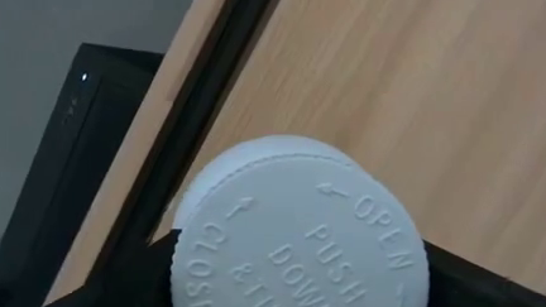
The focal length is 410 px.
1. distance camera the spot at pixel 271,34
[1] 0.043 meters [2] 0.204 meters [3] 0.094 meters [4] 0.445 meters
2
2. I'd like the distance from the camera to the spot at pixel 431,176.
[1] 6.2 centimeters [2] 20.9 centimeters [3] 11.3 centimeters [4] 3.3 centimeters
2
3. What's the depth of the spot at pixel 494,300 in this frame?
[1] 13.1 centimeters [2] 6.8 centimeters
2
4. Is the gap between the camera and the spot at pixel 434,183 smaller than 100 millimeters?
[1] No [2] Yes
1
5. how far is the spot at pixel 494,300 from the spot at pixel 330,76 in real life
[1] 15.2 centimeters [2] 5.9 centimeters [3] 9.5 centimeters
1
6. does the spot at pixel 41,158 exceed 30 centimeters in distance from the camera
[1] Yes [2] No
1
